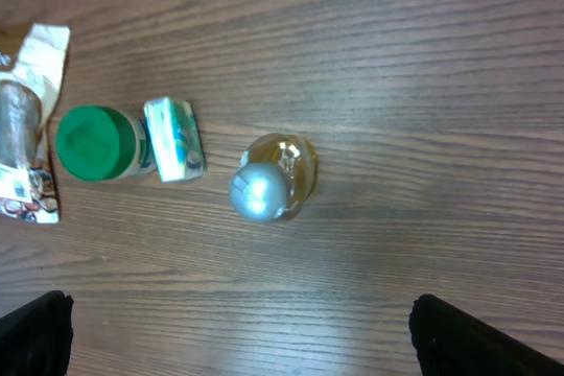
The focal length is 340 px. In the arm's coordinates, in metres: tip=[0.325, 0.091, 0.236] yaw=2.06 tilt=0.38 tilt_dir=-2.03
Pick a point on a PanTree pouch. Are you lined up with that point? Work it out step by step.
PanTree pouch: pixel (17, 52)
Where the gripper would land: (307, 192)
Offset right in the image ≈ -0.312 m
Offset up in the image ≈ 0.144 m
Image right, in the arm's axes = (cos(yaw), sin(yaw)) = (cos(2.06), sin(2.06)) = (-0.470, 0.883)
Image up, in the arm's axes = (-sin(yaw), cos(yaw)) = (-0.883, -0.470)
Move = offset right × image right + offset up × image up = -0.312 × (-0.470, 0.883) + 0.144 × (-0.883, -0.470) = (0.019, -0.343) m
New position = tip + move = (0.325, 0.091) + (0.019, -0.343) = (0.344, -0.252) m
Distance to move = √(0.019² + (-0.343)²) = 0.344 m
Lined up (within 0.02 m)? 0.344 ≥ 0.02, so no
